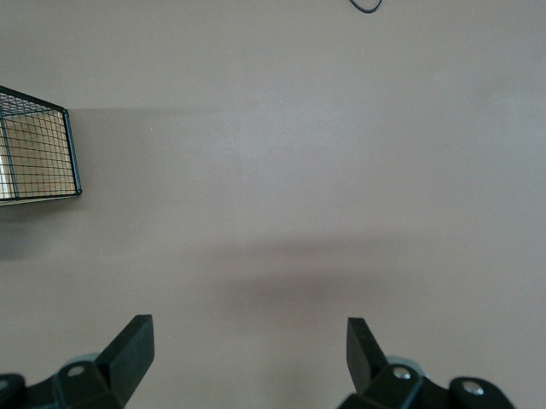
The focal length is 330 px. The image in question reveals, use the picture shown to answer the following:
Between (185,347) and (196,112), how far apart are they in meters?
0.435

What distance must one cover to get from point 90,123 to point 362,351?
24.59 inches

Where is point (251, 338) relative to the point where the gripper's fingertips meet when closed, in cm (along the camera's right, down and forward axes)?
(-3.4, 18.8, 45.0)

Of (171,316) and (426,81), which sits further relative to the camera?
(171,316)

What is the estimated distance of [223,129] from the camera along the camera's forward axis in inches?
22.98

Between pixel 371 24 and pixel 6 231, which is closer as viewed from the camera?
pixel 371 24

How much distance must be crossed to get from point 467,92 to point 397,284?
1.182 feet

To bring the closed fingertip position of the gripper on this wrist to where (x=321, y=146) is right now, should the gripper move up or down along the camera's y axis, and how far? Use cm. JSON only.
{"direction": "up", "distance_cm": 16.5}

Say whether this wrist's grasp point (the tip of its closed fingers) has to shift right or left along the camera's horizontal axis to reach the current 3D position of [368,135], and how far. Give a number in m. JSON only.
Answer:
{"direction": "right", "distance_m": 0.174}

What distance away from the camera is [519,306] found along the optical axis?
60.1cm

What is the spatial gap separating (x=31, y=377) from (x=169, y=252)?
367 millimetres

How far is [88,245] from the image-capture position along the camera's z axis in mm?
606

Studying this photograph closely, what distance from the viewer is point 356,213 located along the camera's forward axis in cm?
59.2

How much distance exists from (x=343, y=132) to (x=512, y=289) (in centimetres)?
42.3

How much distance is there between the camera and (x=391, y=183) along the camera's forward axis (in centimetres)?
58.6

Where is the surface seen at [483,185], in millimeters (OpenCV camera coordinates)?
(371, -37, 584)

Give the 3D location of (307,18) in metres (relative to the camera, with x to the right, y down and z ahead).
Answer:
(0.056, -0.324, 0.566)

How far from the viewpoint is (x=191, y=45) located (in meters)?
0.573

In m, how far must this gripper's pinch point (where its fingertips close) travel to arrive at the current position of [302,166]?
0.446

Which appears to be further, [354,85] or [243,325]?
[243,325]

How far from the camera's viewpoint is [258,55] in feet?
1.877

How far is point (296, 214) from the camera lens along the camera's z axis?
0.594 meters

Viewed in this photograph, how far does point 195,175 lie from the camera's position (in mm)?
591

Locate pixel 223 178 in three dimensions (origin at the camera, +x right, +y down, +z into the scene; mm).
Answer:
(-93, -49, 591)

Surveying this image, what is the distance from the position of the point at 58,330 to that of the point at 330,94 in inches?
26.27
